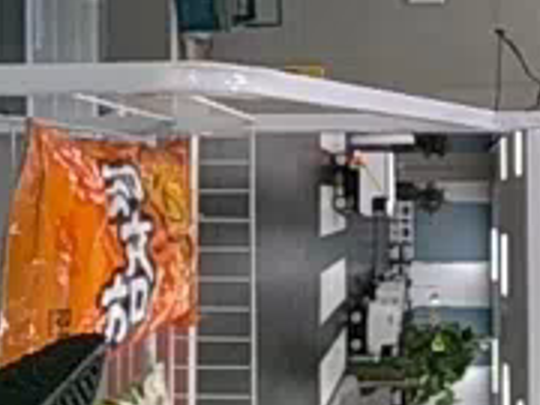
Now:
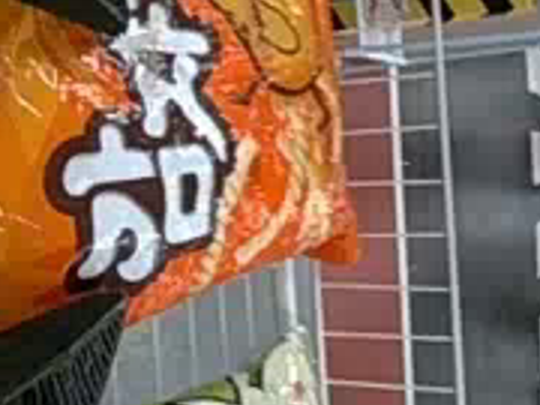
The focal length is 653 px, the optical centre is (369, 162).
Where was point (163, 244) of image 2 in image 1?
[128, 324]
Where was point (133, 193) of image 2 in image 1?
[121, 303]
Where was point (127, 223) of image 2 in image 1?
[118, 315]
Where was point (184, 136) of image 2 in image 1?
[139, 272]
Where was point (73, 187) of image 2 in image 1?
[104, 302]
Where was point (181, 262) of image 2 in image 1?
[132, 332]
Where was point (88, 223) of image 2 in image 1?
[106, 314]
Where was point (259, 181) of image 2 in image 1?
[162, 287]
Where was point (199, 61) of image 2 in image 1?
[145, 235]
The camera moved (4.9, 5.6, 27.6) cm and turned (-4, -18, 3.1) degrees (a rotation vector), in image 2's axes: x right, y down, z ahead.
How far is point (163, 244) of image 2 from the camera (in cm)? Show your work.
In image 1: (128, 324)
Lens distortion: small
With the camera's turn undone = (128, 324) rotated by (4, 18, -3.1) degrees = (352, 274)
Disparity in x = 352 - 163 = 189 px
Pixels from centre = 352 - 369 = -17 px
Depth = (focal length * move right - pixels from centre * move ahead) / disparity = (653 * 4.9 - (-17) * 27.6) / 189 = (3199.7 - (-469.2)) / 189 = 3668.9 / 189 = 19.4 cm
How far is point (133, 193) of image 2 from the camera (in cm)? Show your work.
In image 1: (121, 303)
Lens distortion: small
With the camera's turn undone = (121, 303) rotated by (4, 18, -3.1) degrees = (345, 255)
Disparity in x = 345 - 133 = 212 px
Pixels from centre = 345 - 369 = -24 px
Depth = (focal length * move right - pixels from centre * move ahead) / disparity = (653 * 4.9 - (-24) * 27.6) / 212 = (3199.7 - (-662.4)) / 212 = 3862.1 / 212 = 18.2 cm
